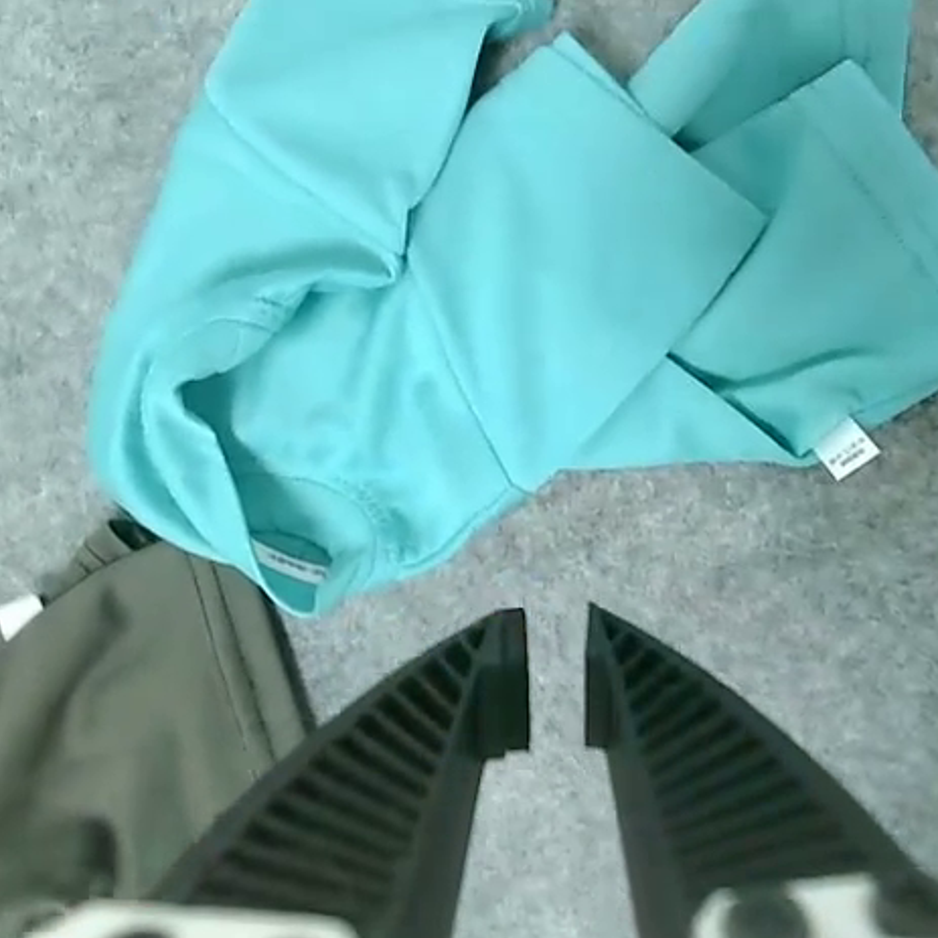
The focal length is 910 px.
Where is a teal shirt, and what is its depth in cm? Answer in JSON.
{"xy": [525, 296], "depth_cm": 25.7}
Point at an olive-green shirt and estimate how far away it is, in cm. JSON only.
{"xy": [77, 744], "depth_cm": 29.3}
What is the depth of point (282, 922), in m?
0.07
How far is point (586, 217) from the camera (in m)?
0.25
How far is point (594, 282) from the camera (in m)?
0.25
